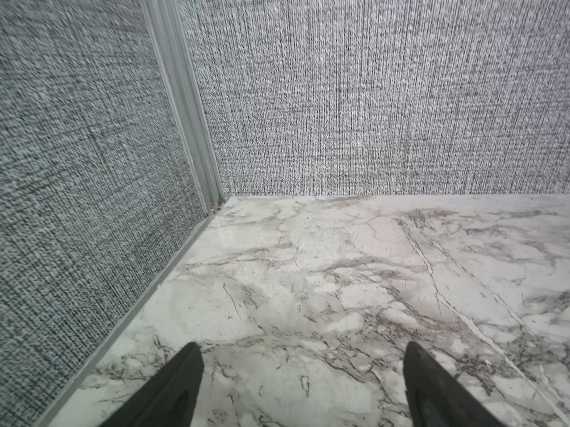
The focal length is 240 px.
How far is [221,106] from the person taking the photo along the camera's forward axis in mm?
483

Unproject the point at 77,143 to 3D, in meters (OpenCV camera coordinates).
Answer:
(-0.245, -0.077, 0.299)

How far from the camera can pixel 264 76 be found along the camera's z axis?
0.445 m

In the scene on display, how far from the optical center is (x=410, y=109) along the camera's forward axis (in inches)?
16.75

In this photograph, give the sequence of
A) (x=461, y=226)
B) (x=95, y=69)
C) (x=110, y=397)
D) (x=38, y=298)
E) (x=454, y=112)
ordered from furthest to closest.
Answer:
(x=454, y=112)
(x=461, y=226)
(x=95, y=69)
(x=38, y=298)
(x=110, y=397)

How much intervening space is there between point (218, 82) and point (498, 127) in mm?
518

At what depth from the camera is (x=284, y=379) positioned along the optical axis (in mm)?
206

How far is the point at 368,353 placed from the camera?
0.214 metres

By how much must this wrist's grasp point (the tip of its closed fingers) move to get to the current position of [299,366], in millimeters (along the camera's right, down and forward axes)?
(9, 77, 120)

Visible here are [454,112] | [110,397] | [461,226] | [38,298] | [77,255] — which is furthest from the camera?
[454,112]

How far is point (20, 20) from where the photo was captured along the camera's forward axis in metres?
0.252

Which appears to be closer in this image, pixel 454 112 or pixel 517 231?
pixel 517 231

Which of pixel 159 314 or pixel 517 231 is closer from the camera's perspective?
pixel 159 314

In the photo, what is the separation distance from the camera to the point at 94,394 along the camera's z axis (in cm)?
21.6

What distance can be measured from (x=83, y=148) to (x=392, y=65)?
46.9 centimetres

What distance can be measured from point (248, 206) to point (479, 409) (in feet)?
1.417

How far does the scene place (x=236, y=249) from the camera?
1.192 ft

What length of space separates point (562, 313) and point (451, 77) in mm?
354

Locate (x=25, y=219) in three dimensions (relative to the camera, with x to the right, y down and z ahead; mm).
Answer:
(-255, 6, 251)

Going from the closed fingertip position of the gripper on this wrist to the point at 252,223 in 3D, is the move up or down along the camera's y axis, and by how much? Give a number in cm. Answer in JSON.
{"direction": "up", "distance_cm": 3.6}

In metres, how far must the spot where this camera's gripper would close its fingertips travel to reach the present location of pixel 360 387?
0.142

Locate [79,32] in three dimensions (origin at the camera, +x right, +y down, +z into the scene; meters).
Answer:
(-0.246, -0.203, 0.305)

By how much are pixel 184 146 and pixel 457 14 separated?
0.506 m

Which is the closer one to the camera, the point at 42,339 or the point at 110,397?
the point at 110,397

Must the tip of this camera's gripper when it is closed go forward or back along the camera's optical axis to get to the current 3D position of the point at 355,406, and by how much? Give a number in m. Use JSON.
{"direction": "forward", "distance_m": 0.089}

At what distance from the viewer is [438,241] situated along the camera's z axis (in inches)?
12.93

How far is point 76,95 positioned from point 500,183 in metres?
0.688
